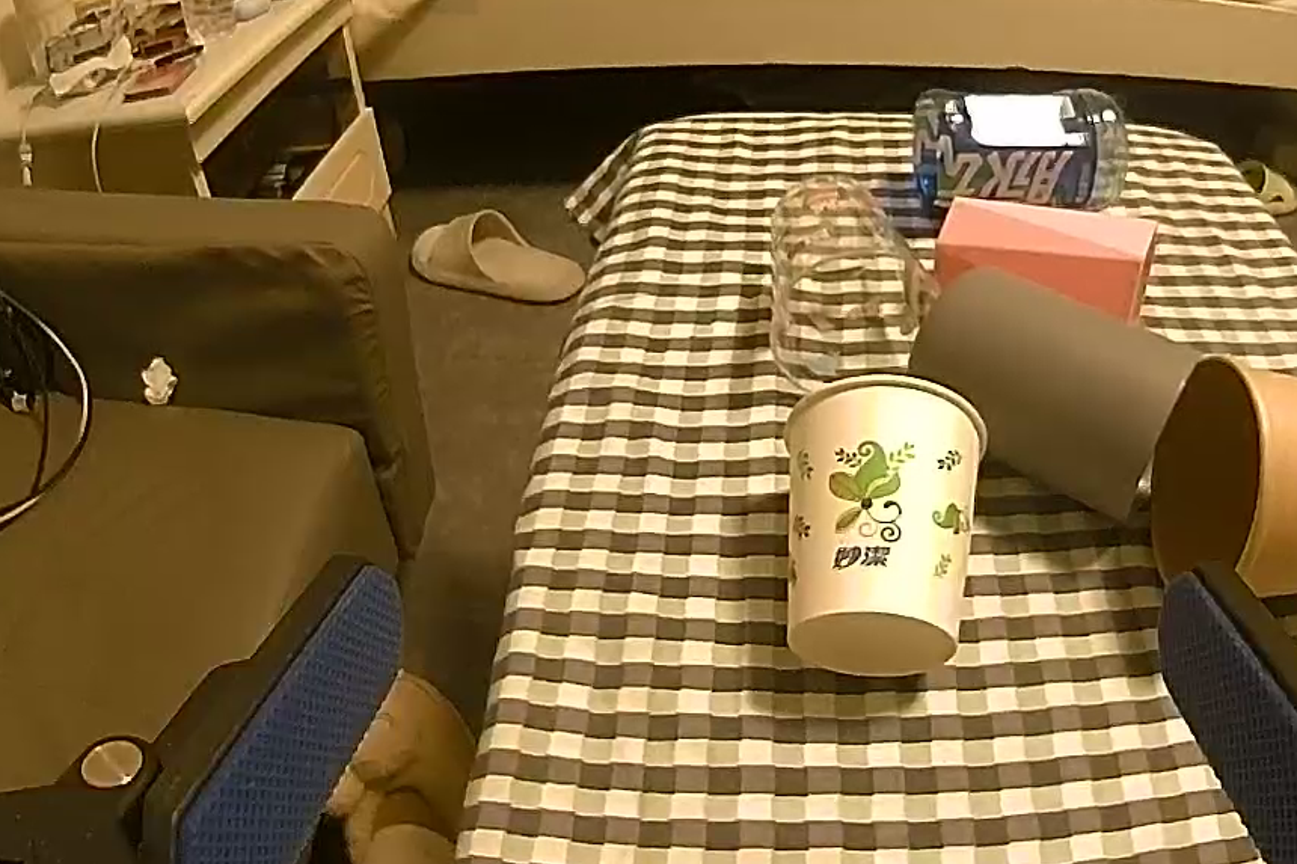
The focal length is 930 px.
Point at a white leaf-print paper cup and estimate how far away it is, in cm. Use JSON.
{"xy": [881, 525], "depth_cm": 27.5}
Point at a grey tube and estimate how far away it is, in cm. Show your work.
Pixel: (1047, 397)
Endpoints: (1008, 468), (1076, 302)
Size in pixels = √((1076 − 1008)² + (468 − 302)²) = 179 px
Actual size ≈ 6.8 cm
Depth = focal length × actual size ÷ size in pixels = 930 × 6.8 ÷ 179 = 35.3 cm
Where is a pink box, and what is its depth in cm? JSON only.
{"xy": [1047, 257], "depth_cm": 39.6}
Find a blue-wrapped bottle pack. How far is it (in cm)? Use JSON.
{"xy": [1017, 163], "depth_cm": 47.7}
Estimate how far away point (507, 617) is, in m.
0.311
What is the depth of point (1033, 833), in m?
0.244
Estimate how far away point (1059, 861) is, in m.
0.236
